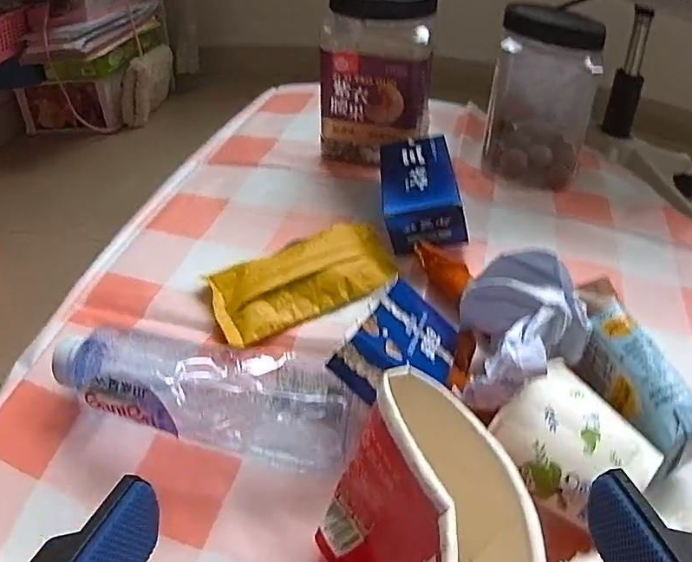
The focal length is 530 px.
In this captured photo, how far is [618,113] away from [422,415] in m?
0.779

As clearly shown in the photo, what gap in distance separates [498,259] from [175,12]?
1.264 meters

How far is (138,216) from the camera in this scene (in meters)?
0.449

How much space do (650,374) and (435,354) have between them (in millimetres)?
119

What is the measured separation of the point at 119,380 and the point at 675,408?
0.288 meters

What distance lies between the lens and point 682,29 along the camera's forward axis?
1.027m

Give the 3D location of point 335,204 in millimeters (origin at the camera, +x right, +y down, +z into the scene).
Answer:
(-9, -65, 453)

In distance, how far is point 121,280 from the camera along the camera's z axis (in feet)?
1.263

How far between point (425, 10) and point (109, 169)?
2.892 ft

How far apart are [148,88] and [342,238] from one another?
1.010 metres

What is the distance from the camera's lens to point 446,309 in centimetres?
35.6

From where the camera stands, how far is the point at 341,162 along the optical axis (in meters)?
0.505

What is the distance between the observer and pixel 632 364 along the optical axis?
0.253 m

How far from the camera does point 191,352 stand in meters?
0.278

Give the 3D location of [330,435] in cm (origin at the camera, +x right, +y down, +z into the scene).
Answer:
(-0.8, 7.9, 26.7)

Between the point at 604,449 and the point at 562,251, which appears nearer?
the point at 604,449

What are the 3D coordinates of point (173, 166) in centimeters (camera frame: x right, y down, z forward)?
(-35.9, -24.4, 106.1)

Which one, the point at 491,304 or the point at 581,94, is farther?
the point at 581,94

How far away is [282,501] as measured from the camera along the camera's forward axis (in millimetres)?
257

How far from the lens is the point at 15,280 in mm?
807

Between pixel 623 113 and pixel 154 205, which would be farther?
pixel 623 113

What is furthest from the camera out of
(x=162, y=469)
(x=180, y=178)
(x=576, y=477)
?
(x=180, y=178)

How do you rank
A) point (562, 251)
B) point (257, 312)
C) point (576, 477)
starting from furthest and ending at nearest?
point (562, 251) > point (257, 312) > point (576, 477)
